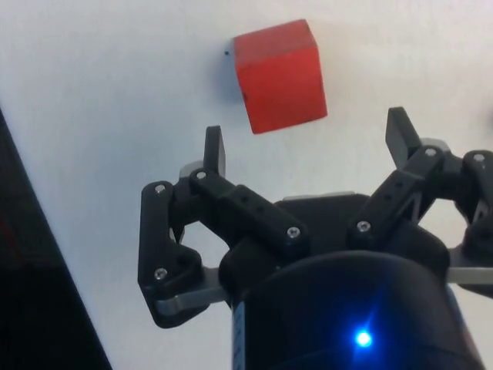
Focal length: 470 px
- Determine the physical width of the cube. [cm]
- 4.9 cm
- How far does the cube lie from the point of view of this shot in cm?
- 27.9 cm
